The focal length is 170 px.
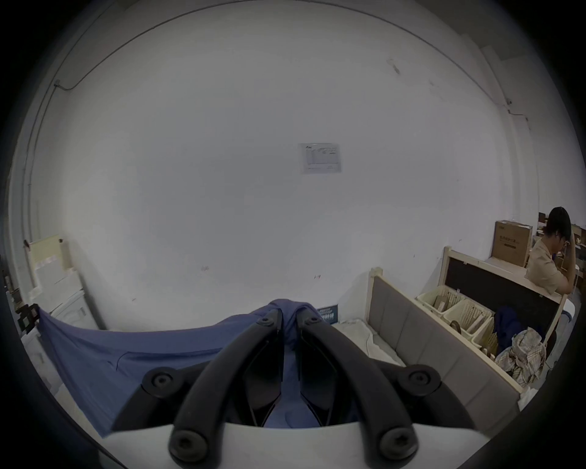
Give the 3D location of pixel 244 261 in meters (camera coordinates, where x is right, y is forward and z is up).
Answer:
(-0.261, 0.902, -0.142)

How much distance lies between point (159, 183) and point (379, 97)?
4.863 ft

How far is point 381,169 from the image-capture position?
929 millimetres

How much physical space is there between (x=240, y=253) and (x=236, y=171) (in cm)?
42.9

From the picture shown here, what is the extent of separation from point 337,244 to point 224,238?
0.623m

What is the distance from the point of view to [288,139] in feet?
2.716

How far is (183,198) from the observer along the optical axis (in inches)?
31.32

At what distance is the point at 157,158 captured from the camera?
2.379 ft

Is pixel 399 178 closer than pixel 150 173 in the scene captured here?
No

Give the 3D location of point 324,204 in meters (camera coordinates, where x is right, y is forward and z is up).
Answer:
(0.171, 0.917, 0.163)

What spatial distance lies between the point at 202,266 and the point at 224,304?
263 mm

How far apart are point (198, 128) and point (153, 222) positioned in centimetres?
58.1

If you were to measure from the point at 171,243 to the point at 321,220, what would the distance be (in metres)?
0.855

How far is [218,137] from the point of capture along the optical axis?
0.769 meters

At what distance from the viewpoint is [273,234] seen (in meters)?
0.903

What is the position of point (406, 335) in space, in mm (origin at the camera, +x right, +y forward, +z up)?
(478, 553, -426)

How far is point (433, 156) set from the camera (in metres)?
0.965

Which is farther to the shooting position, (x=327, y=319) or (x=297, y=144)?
(x=327, y=319)

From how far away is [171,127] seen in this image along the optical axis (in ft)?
2.311

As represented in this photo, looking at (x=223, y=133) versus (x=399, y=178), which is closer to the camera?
(x=223, y=133)

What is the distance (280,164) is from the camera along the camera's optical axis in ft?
2.777
